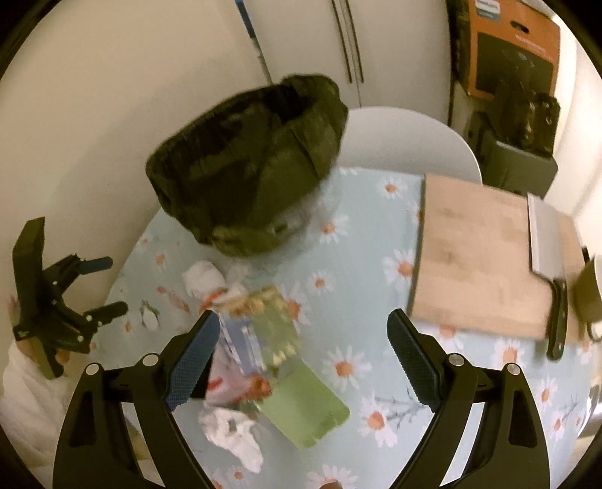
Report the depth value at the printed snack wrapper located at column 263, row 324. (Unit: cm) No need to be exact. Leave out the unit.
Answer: 24
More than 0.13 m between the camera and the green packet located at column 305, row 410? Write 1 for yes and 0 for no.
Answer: 1
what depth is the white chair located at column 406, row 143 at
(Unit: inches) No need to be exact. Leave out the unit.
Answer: 15
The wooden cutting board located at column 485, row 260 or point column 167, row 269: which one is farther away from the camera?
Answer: point column 167, row 269
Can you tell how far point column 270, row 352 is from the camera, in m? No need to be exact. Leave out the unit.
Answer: 0.22
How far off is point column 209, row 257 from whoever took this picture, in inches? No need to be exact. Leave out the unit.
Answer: 15
